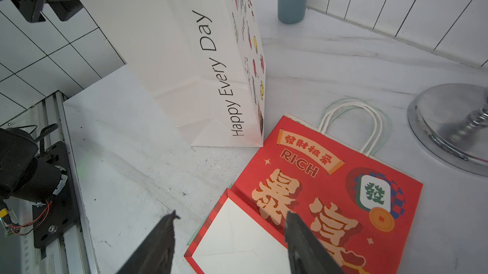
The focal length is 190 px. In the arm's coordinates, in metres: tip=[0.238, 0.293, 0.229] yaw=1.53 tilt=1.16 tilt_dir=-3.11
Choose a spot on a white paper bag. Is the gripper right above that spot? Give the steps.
White paper bag: at (168, 3)
Going straight down, the gripper lands at: (251, 263)
Error right in the picture ≈ -0.048 m
Error up in the picture ≈ 0.150 m
Picture right, in the arm's axes = (cos(yaw), sin(yaw)) = (cos(1.53), sin(1.53)) = (0.041, 0.999)
Picture up, in the arm's axes = (-sin(yaw), cos(yaw)) = (-0.999, 0.041)
Move = error right × picture right + error up × picture up = -0.048 × (0.041, 0.999) + 0.150 × (-0.999, 0.041) = (-0.152, -0.042) m
Target = tip + move = (0.238, 0.293) + (-0.152, -0.042) = (0.086, 0.251) m
Distance to move = √((-0.152)² + (-0.042)²) = 0.158 m
Lined up (within 0.02 m)? 0.158 ≥ 0.02, so no
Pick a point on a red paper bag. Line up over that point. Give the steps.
Red paper bag: at (353, 198)
Going straight down, the gripper lands at: (251, 263)
Error right in the picture ≈ 0.145 m
Error up in the picture ≈ 0.067 m
Picture right, in the arm's axes = (cos(yaw), sin(yaw)) = (cos(1.53), sin(1.53)) = (0.041, 0.999)
Picture up, in the arm's axes = (-sin(yaw), cos(yaw)) = (-0.999, 0.041)
Move = error right × picture right + error up × picture up = 0.145 × (0.041, 0.999) + 0.067 × (-0.999, 0.041) = (-0.061, 0.148) m
Target = tip + move = (0.238, 0.293) + (-0.061, 0.148) = (0.177, 0.441) m
Distance to move = √((-0.061)² + 0.148²) = 0.160 m
Lined up already (within 0.02 m)? 0.160 ≥ 0.02, so no
